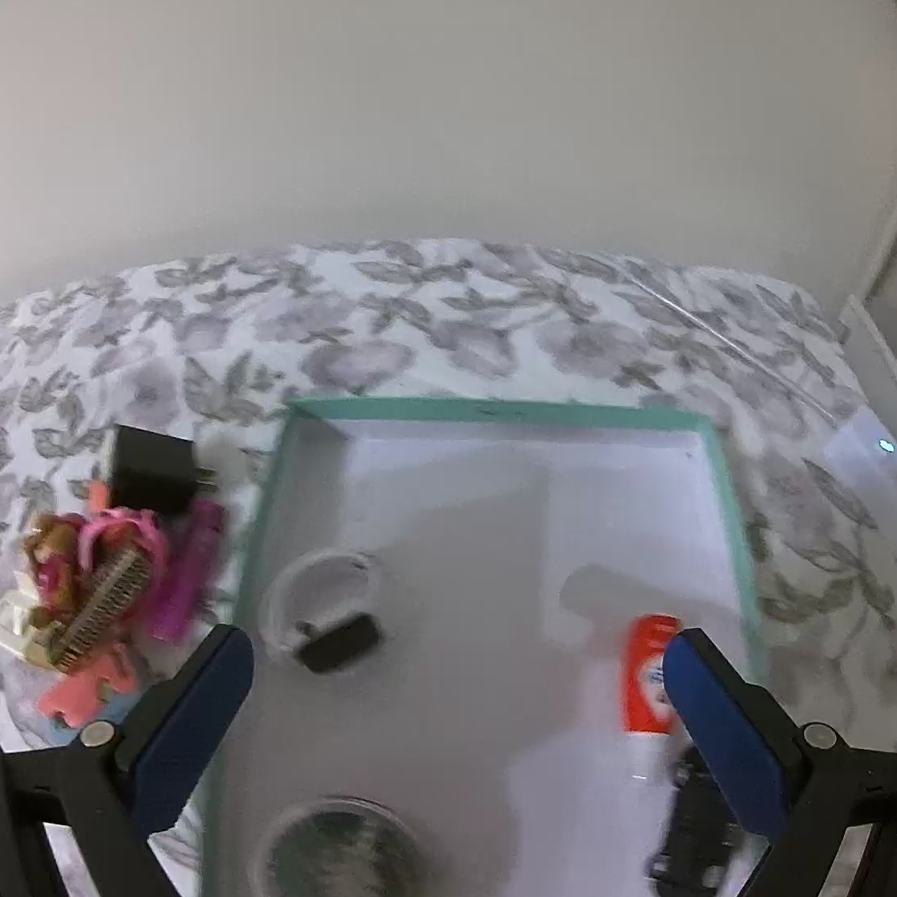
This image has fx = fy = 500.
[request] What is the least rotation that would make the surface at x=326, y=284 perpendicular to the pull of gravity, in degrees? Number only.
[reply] 0
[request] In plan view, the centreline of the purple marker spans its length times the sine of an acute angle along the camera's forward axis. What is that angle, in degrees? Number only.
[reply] 79
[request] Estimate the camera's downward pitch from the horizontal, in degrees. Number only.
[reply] 54
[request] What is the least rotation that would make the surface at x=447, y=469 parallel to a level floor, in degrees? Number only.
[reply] 1
